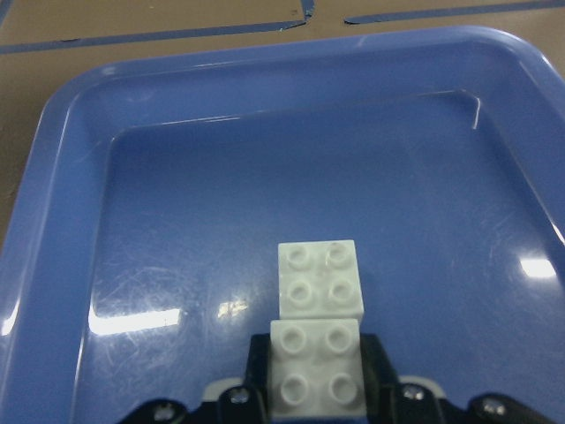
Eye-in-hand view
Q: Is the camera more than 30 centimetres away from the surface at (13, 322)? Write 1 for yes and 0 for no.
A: 0
